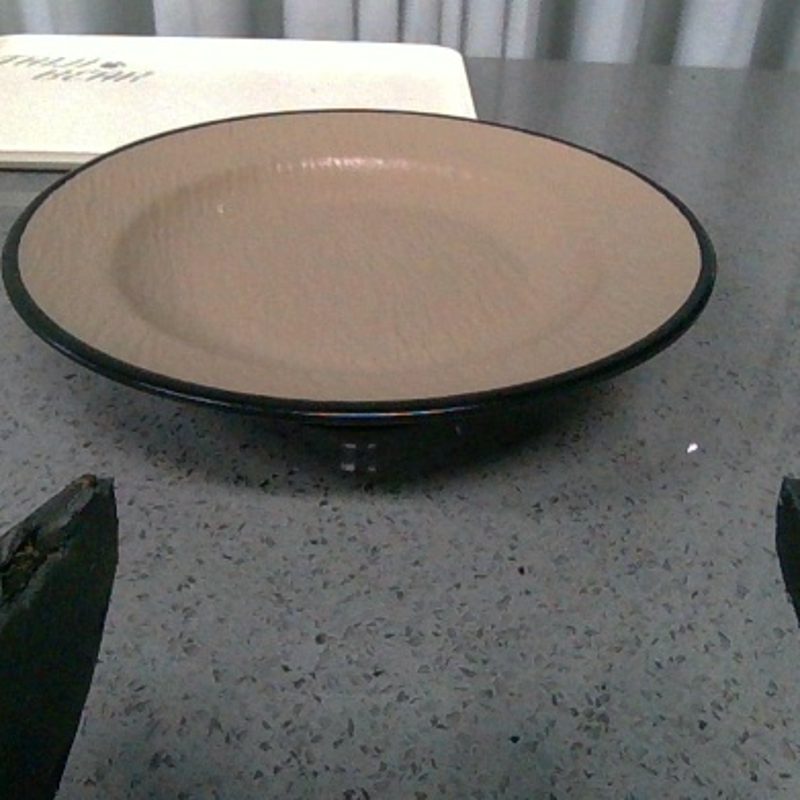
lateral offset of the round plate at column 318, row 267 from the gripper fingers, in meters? left 0.025 m
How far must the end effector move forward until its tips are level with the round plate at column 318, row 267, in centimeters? about 19.4 cm
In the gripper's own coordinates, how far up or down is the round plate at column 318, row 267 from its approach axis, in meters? down 0.064 m
